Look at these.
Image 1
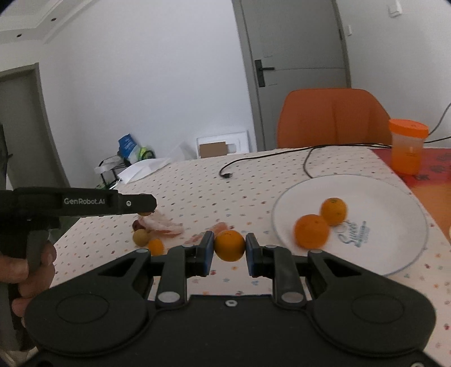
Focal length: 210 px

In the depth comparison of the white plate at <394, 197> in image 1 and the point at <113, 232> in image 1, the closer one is the white plate at <394, 197> in image 1.
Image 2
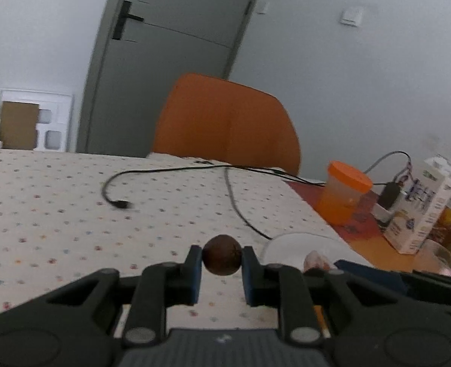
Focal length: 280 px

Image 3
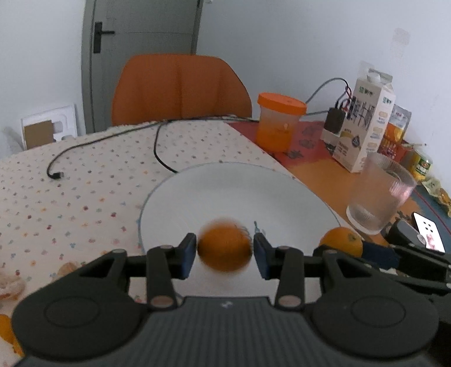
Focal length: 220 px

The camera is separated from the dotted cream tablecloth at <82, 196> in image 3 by 24.4 centimeters.
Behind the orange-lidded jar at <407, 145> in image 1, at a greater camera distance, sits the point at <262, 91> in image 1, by 125.1 centimeters.
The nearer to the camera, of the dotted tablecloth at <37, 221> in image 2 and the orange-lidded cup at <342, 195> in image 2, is the dotted tablecloth.
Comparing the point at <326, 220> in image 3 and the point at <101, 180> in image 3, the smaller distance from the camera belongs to the point at <326, 220> in image 3.
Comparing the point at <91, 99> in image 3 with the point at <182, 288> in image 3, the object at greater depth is the point at <91, 99> in image 3.
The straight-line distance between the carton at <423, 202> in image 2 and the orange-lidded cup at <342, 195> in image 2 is 18.7 centimeters.
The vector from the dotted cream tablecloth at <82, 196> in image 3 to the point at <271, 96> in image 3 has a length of 37.2 centimeters.
